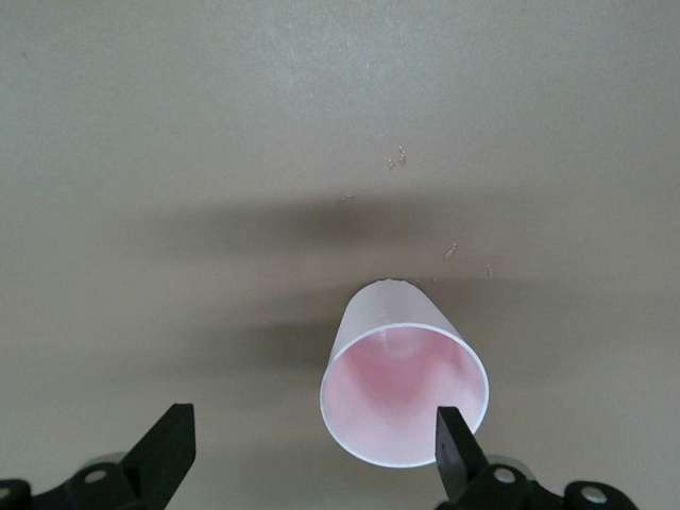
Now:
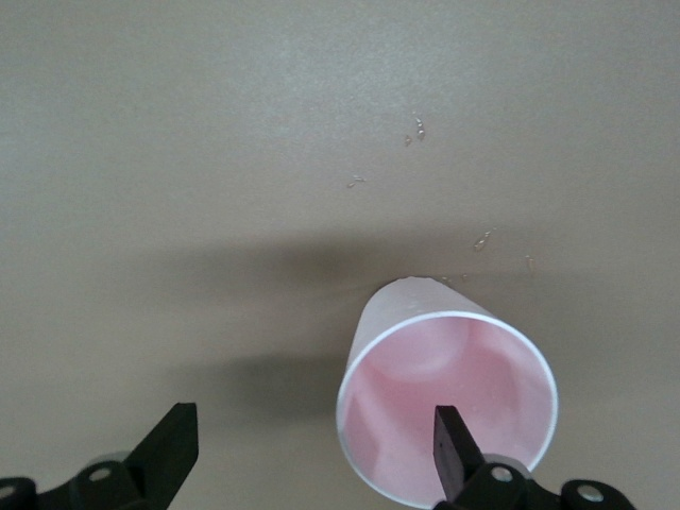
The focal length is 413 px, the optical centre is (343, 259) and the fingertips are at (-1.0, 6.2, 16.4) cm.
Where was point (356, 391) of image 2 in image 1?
[338, 375]
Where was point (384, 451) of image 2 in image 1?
[357, 421]
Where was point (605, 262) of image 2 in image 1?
[550, 274]
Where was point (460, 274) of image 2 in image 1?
[430, 278]
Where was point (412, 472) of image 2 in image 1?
[378, 438]
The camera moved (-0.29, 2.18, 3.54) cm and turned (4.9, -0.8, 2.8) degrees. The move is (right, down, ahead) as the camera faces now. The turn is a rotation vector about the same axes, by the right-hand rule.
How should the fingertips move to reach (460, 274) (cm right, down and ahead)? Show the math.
Same point in image 1: (430, 278)
Lens distortion: small
Without the rotation = (430, 278) rotated by (-4.9, 0.8, -2.8) degrees = (438, 309)
Shift in y = 309 − 274 = 35 px
Pixels from centre = 309 − 259 = 50 px
Depth = (focal length × move down − pixels from centre × move ahead) / shift = (413 × 2.18 − 50 × 3.54) / 35 = (900.34 − 177) / 35 = 723.34 / 35 = 20.7 cm
Right of the camera = (x − centre x) × depth / focal length = (460 − 343) × 20.7 / 413 = 5.9 cm
Down from the camera = (y − centre y) × depth / focal length = (274 − 259) × 20.7 / 413 = 0.8 cm
From the fingertips = (right, down, depth) − fingertips = (5.9, 0.8, 20.7) − (-1.0, 6.2, 16.4) = (6.9, -5.4, 4.3) cm
Is that point where the fingertips would close? no
